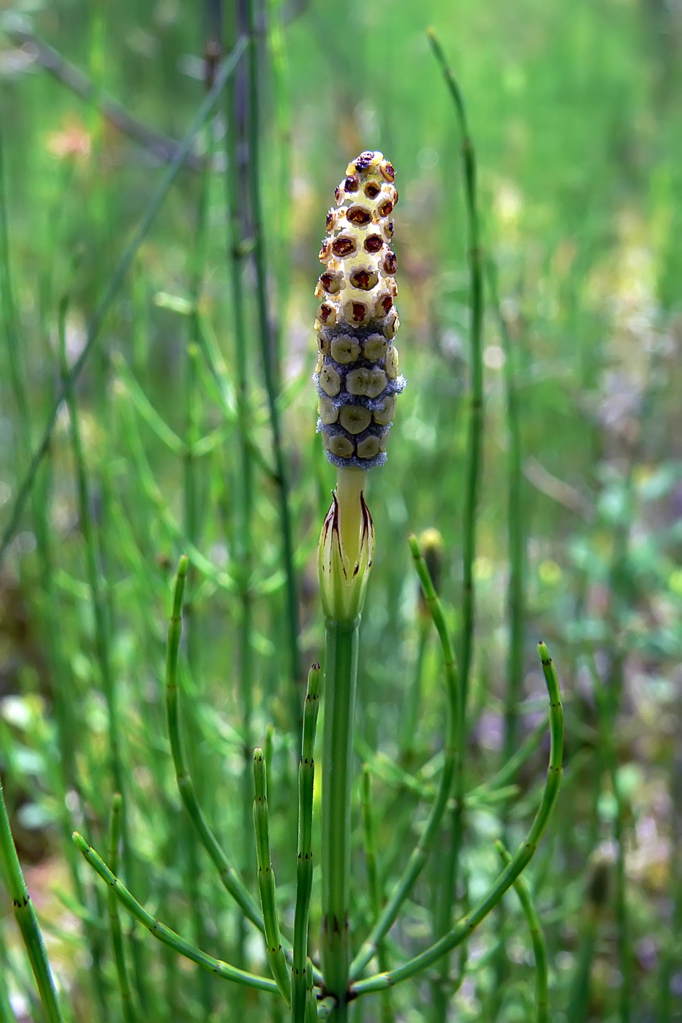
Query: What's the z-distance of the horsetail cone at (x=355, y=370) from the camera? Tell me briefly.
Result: The range from the camera to the horsetail cone at (x=355, y=370) is 11.6 cm.
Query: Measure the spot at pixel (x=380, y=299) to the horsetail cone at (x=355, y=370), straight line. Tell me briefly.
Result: The distance from the spot at pixel (x=380, y=299) to the horsetail cone at (x=355, y=370) is 0.6 cm.
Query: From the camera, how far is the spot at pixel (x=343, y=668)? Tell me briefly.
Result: The spot at pixel (x=343, y=668) is at a depth of 12.4 cm.
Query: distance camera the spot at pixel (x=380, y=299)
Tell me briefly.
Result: In this image, the depth of the spot at pixel (x=380, y=299) is roughly 11.3 cm.
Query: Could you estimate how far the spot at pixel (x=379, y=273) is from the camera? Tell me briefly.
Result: From the viewpoint of this photo, the spot at pixel (x=379, y=273) is 11.4 cm away.
